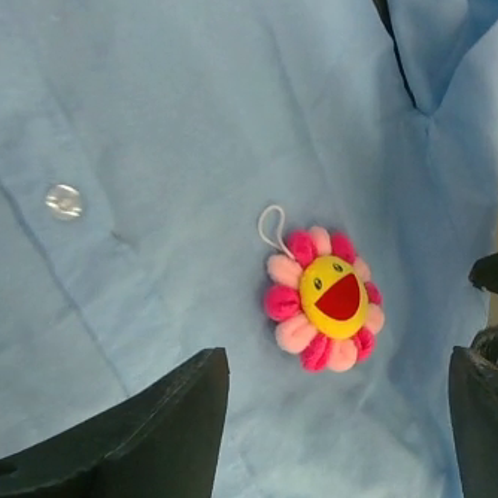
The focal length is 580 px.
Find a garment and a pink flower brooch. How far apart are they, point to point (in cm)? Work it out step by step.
Garment: at (185, 76), depth ≈ 22.9 cm
Pink flower brooch: at (321, 301), depth ≈ 26.6 cm
Gap across the image ≈ 10.4 cm
Depth gap = 26.6 - 22.9 = 3.7 cm
Distance = sqrt(gap across the image^2 + depth gap^2) = sqrt(10.4^2 + 3.7^2) = 11.0 cm
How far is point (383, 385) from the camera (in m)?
0.325
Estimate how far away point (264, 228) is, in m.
0.261
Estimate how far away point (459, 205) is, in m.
0.317
